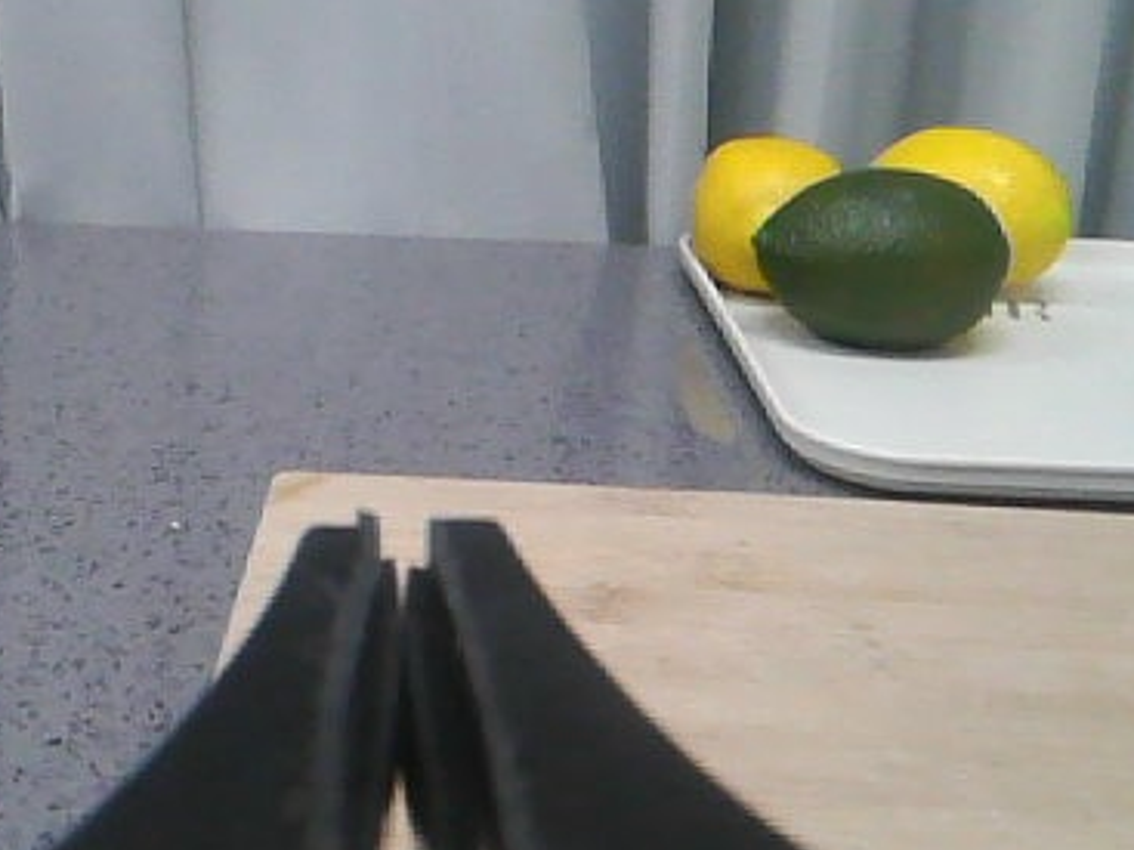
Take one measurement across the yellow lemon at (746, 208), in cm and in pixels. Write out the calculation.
Actual span: about 6.2 cm
Edges: (711, 271), (786, 140)
Apparent span = sqrt((786 - 711)^2 + (271 - 140)^2) = 151 px
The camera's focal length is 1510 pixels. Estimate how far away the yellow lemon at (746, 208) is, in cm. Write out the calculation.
Distance from the camera = focal length * actual span / apparent span = 1510 * 6.2 / 151 = 62.0 cm
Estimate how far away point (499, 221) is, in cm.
70.6
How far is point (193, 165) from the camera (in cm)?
69.8
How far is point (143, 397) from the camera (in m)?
0.492
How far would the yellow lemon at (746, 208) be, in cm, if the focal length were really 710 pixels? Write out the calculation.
Distance from the camera = focal length * actual span / apparent span = 710 * 6.2 / 151 = 29.2 cm
